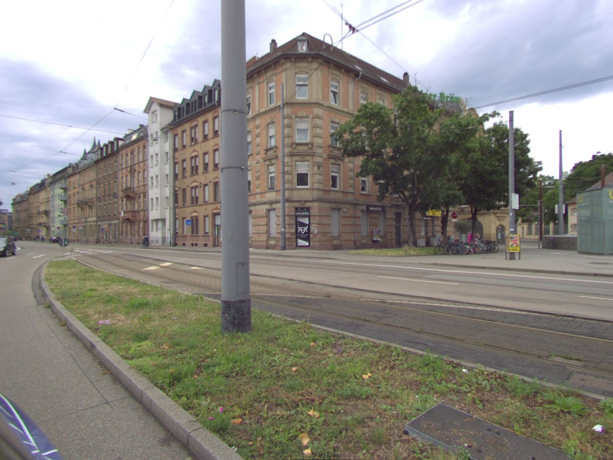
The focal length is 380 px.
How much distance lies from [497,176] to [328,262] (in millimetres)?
19571

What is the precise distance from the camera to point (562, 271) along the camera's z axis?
14.2 m

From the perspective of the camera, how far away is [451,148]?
970 inches

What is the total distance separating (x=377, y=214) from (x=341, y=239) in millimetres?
5642

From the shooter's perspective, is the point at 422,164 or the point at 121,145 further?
the point at 121,145

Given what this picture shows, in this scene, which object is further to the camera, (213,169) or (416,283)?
(213,169)

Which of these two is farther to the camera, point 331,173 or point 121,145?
point 121,145

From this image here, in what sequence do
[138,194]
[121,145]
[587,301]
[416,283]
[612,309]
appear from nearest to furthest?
[612,309]
[587,301]
[416,283]
[138,194]
[121,145]

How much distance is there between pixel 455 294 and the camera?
352 inches

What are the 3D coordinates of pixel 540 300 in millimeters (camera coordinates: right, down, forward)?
(5062, 1477, 8065)

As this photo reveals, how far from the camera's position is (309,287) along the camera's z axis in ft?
34.7

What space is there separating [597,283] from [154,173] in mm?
49202

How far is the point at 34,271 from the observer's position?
60.7 feet

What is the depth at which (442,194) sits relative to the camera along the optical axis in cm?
3037

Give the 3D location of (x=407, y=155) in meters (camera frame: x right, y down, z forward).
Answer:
(6.21, -4.47, 23.18)

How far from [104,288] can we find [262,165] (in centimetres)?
2442

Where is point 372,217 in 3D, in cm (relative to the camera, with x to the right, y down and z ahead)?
(628, -115, 3571)

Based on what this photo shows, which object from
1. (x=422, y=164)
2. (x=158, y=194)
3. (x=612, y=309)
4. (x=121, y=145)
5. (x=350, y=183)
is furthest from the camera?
(x=121, y=145)

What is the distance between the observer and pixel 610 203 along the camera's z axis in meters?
22.8

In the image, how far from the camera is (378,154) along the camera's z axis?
26.5 meters

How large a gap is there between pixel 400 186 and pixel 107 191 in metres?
58.4

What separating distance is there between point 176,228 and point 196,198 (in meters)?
6.17

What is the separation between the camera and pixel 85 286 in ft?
35.7
